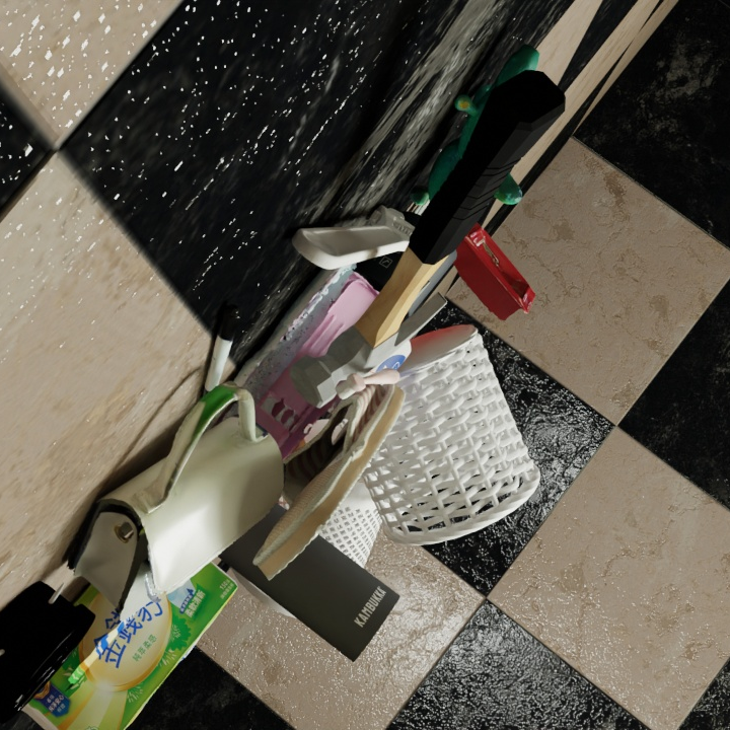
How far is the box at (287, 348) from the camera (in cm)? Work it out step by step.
Edge pixels: (373, 286), (258, 425)
Physical span ~ 15.4 cm
Span in the image = sqrt((373 - 258)**2 + (425 - 286)**2) = 180 px
Focal length ~ 930 px
Distance from the camera = focal length * physical span / span in the image = 930 * 15.4 / 180 = 79.6 cm
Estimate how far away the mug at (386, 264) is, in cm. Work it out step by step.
Edge pixels: (362, 223), (434, 291)
Physical span ~ 9.7 cm
Span in the image = sqrt((434 - 362)**2 + (291 - 223)**2) = 99 px
Distance from the camera = focal length * physical span / span in the image = 930 * 9.7 / 99 = 91.1 cm
